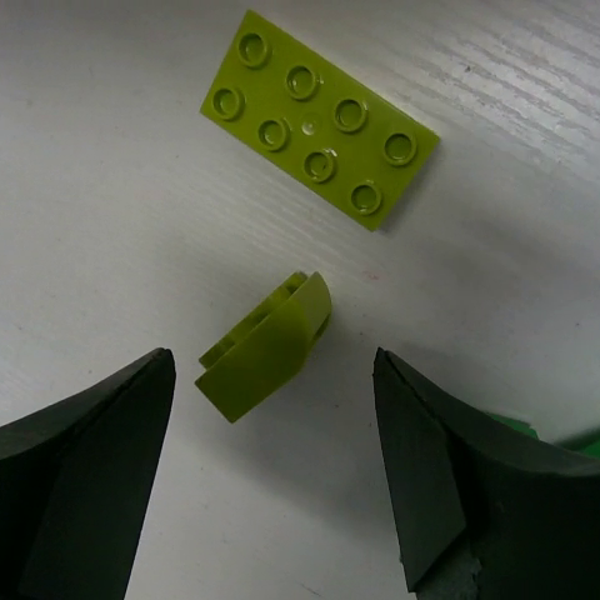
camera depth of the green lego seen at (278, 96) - 136 mm
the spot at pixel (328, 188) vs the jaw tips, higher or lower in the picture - higher
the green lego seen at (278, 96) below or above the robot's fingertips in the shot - above
